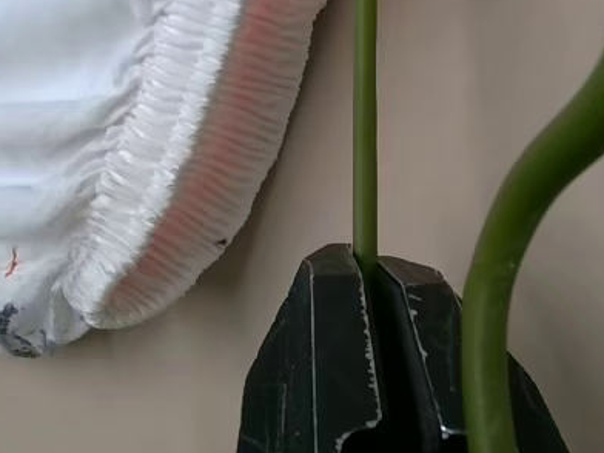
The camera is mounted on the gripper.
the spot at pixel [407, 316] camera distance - 7cm
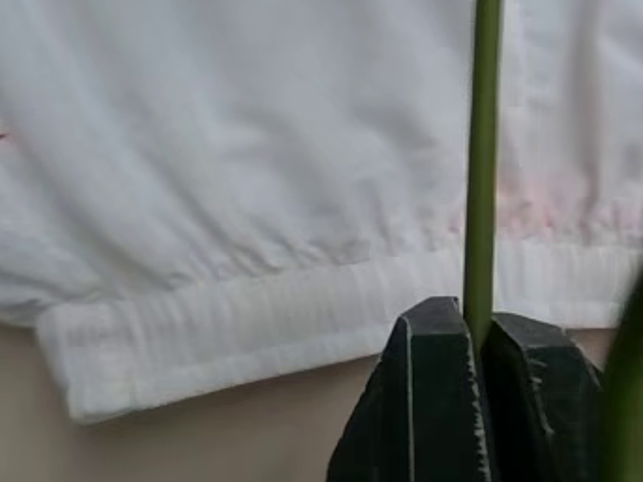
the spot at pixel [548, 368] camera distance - 7cm
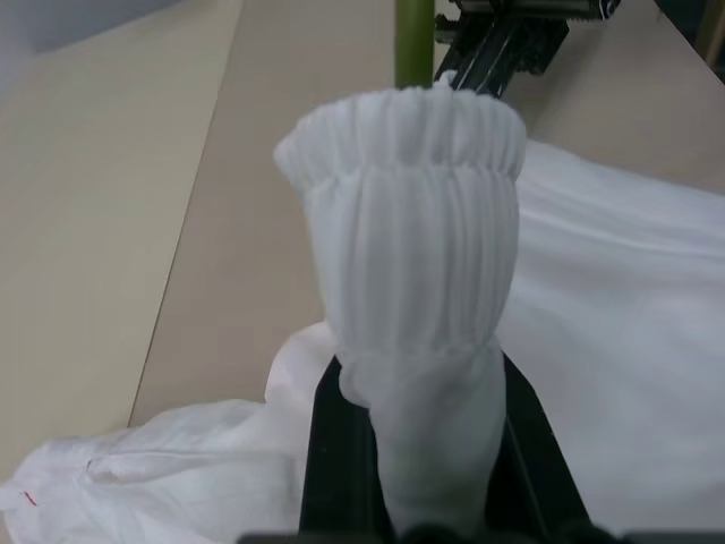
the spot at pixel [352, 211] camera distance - 6cm
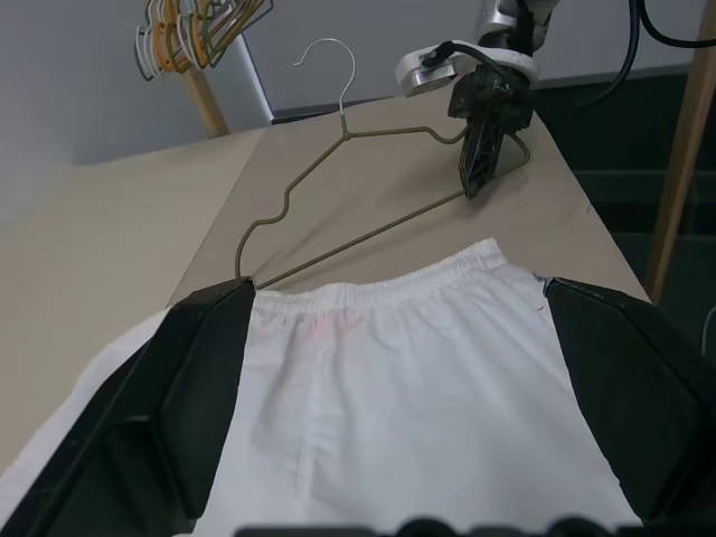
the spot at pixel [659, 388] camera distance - 7cm
